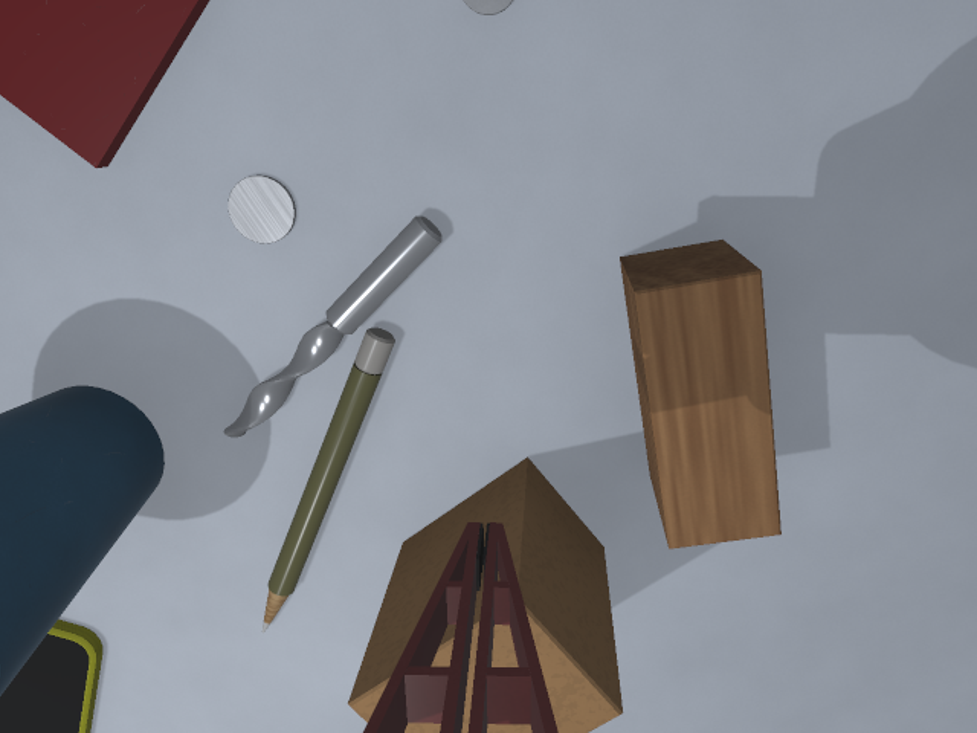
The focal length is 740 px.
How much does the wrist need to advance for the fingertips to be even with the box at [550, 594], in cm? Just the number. 3.5
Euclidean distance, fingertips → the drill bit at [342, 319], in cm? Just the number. 10.9
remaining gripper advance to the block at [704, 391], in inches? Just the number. 2.0
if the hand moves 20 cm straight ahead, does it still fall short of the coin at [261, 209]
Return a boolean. False
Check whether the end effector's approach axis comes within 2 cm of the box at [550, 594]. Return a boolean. False
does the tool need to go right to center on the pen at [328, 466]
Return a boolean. False
